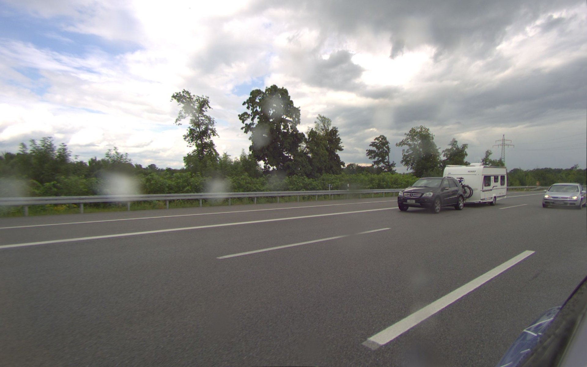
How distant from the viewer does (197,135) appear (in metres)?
32.2

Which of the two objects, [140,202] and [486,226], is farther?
[140,202]

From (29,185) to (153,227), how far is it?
42.0 feet

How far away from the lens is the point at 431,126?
65.6m

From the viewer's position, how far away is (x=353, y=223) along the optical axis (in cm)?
1082

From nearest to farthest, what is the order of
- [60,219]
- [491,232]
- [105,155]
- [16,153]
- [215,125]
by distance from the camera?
[491,232] < [60,219] < [16,153] < [105,155] < [215,125]

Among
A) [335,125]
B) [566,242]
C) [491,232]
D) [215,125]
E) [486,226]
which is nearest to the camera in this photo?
[566,242]

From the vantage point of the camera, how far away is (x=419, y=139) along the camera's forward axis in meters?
68.2

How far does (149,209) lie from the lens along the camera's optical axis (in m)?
16.0

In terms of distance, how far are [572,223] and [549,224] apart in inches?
33.5

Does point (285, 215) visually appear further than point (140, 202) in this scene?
No

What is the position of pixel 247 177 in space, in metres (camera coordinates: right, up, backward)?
(-3.46, 0.18, -24.72)

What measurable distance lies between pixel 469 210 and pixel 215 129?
978 inches

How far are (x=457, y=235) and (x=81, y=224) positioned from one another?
11.6 meters

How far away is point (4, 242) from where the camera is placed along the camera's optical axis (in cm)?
720

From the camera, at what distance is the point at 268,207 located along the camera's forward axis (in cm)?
1659

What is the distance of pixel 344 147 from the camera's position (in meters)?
38.1

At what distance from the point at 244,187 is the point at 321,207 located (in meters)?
8.26

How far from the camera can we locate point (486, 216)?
13.0 m

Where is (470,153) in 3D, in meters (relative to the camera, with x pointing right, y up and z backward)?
(43.55, 6.18, -73.27)

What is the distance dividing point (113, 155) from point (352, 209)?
1678cm

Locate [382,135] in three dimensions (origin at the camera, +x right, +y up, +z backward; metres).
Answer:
(19.36, 8.80, -63.22)

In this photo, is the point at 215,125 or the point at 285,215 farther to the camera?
the point at 215,125
